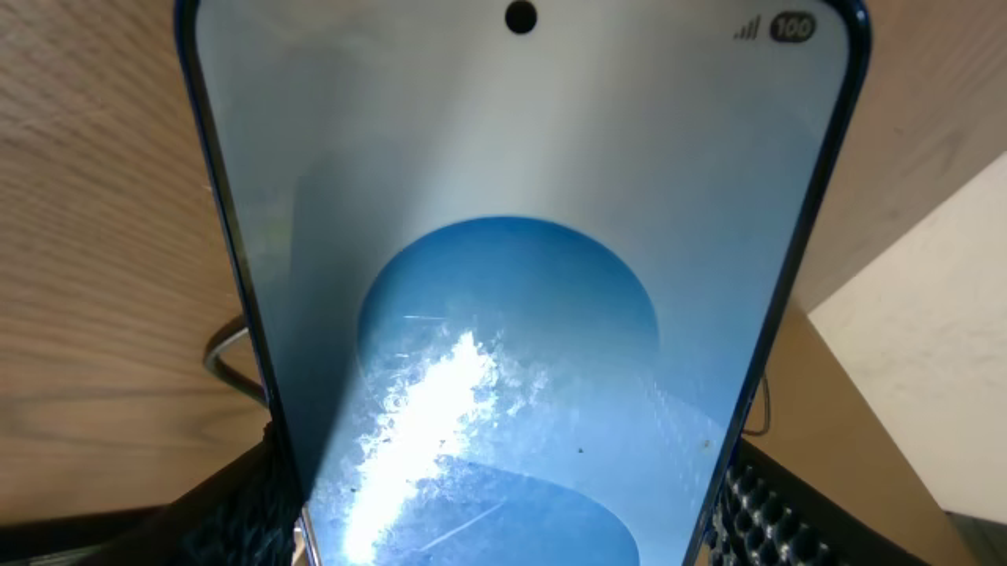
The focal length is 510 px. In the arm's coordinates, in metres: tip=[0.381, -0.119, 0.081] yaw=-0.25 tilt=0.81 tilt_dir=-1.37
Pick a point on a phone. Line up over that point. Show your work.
Phone: at (520, 175)
Spot straight below the gripper: (502, 464)
Gap right in the image ≈ 0.015 m
Gap up in the image ≈ 0.048 m
Image right, in the arm's axes = (cos(yaw), sin(yaw)) = (cos(-0.25), sin(-0.25)) = (0.969, -0.247)
Image up, in the arm's axes = (-sin(yaw), cos(yaw)) = (0.247, 0.969)
Move = gap right * image right + gap up * image up = 0.015 * (0.969, -0.247) + 0.048 * (0.247, 0.969) = (0.026, 0.043) m
New position = tip + move = (0.381, -0.119) + (0.026, 0.043) = (0.407, -0.076) m
Distance to move = sqrt(0.026^2 + 0.043^2) = 0.050 m
Lined up already (within 0.02 m)? 0.050 >= 0.02, so no
